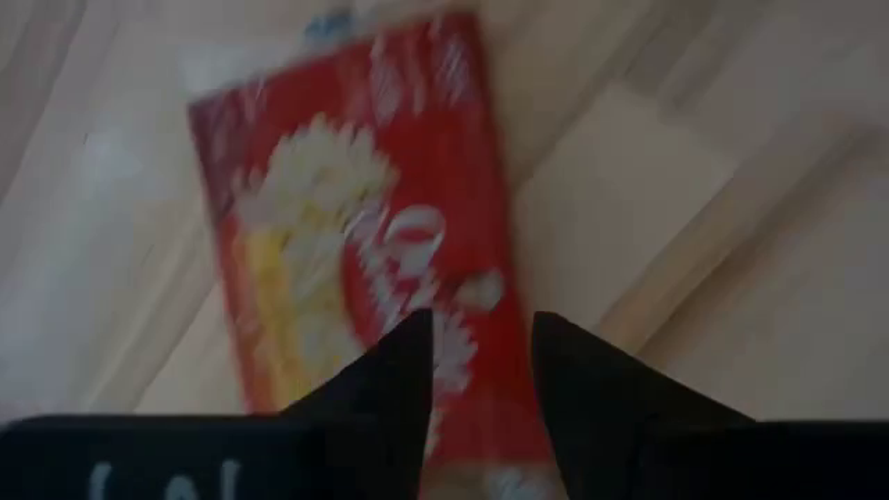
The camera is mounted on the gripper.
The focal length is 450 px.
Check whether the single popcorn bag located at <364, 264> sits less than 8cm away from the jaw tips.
Yes.
